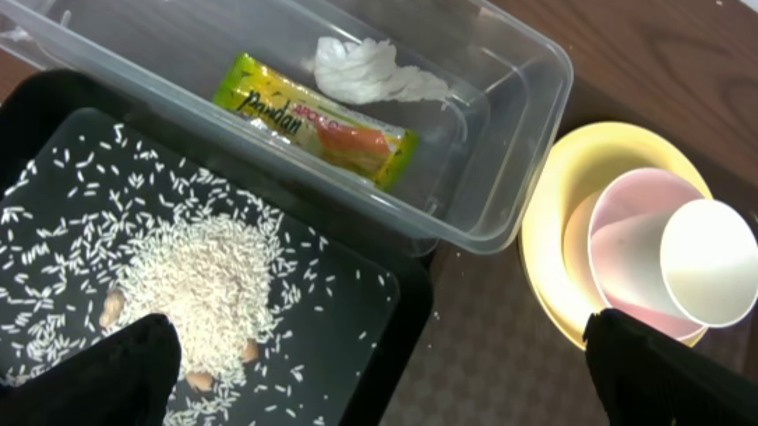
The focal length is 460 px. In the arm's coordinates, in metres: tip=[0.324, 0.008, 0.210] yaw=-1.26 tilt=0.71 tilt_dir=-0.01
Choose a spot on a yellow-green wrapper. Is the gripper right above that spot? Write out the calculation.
Yellow-green wrapper: pixel (365, 145)
Spot straight below the gripper: (292, 292)
Gap right in the picture ≈ 0.043 m
Gap up in the picture ≈ 0.098 m
Picture right, in the arm's axes = (cos(yaw), sin(yaw)) = (cos(-1.26), sin(-1.26)) = (0.306, -0.952)
Picture up, in the arm's axes = (-sin(yaw), cos(yaw)) = (0.952, 0.306)
Move = gap right × picture right + gap up × picture up = 0.043 × (0.306, -0.952) + 0.098 × (0.952, 0.306) = (0.106, -0.011) m
New position = tip + move = (0.324, 0.008) + (0.106, -0.011) = (0.430, -0.003) m
Length of the move = √(0.106² + (-0.011)²) = 0.107 m
Lined up (within 0.02 m)? 0.107 ≥ 0.02, so no
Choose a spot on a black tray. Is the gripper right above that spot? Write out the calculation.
Black tray: pixel (42, 112)
Spot straight below the gripper: (292, 292)
Gap right in the picture ≈ -0.156 m
Gap up in the picture ≈ 0.106 m
Picture right, in the arm's axes = (cos(yaw), sin(yaw)) = (cos(-1.26), sin(-1.26)) = (0.306, -0.952)
Picture up, in the arm's axes = (-sin(yaw), cos(yaw)) = (0.952, 0.306)
Move = gap right × picture right + gap up × picture up = -0.156 × (0.306, -0.952) + 0.106 × (0.952, 0.306) = (0.053, 0.181) m
New position = tip + move = (0.324, 0.008) + (0.053, 0.181) = (0.377, 0.189) m
Length of the move = √(0.053² + 0.181²) = 0.189 m
Lined up (within 0.02 m)? 0.189 ≥ 0.02, so no
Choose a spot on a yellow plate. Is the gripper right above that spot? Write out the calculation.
Yellow plate: pixel (603, 148)
Spot straight below the gripper: (292, 292)
Gap right in the picture ≈ 0.242 m
Gap up in the picture ≈ 0.113 m
Picture right, in the arm's axes = (cos(yaw), sin(yaw)) = (cos(-1.26), sin(-1.26)) = (0.306, -0.952)
Picture up, in the arm's axes = (-sin(yaw), cos(yaw)) = (0.952, 0.306)
Move = gap right × picture right + gap up × picture up = 0.242 × (0.306, -0.952) + 0.113 × (0.952, 0.306) = (0.182, -0.196) m
New position = tip + move = (0.324, 0.008) + (0.182, -0.196) = (0.506, -0.188) m
Length of the move = √(0.182² + (-0.196)²) = 0.267 m
Lined up (within 0.02 m)? 0.267 ≥ 0.02, so no
